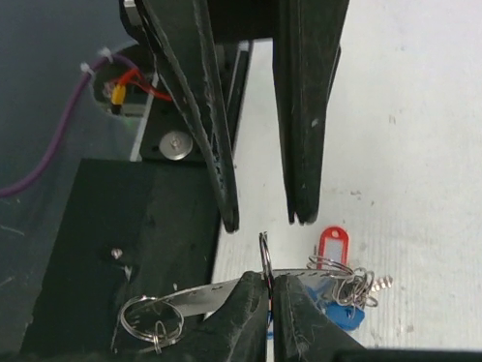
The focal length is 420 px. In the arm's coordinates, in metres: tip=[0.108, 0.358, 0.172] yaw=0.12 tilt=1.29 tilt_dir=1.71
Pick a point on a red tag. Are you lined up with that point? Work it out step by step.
Red tag: pixel (329, 242)
Where the gripper would land if lowered vertically: (288, 352)
Gap right in the picture ≈ 0.033 m
Gap up in the picture ≈ 0.085 m
Picture right, in the arm's axes = (cos(yaw), sin(yaw)) = (cos(0.12), sin(0.12)) = (0.993, 0.120)
Picture up, in the arm's axes = (-sin(yaw), cos(yaw)) = (-0.120, 0.993)
Move = gap right · picture right + gap up · picture up = 0.033 · (0.993, 0.120) + 0.085 · (-0.120, 0.993) = (0.023, 0.088) m
Goal = tip + move = (0.108, 0.358) + (0.023, 0.088) = (0.131, 0.446) m
Length of the move = √(0.023² + 0.088²) = 0.091 m
Lined up (within 0.02 m)? 0.091 ≥ 0.02, so no
